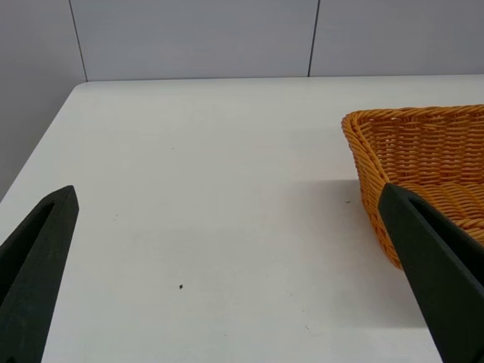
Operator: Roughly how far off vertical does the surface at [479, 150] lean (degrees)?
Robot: 10 degrees
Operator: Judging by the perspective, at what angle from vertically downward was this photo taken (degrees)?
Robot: 53 degrees
